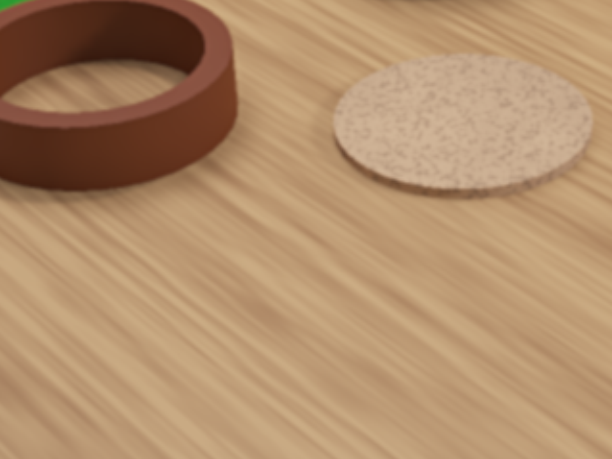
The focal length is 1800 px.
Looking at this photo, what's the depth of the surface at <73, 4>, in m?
Around 0.637 meters.
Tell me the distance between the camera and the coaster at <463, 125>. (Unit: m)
Around 0.595 meters.
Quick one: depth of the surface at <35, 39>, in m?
Around 0.637 meters.
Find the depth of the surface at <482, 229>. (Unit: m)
Around 0.552 meters.
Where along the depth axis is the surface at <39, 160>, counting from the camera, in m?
Around 0.576 meters.
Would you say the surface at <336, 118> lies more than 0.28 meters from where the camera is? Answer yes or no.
Yes.
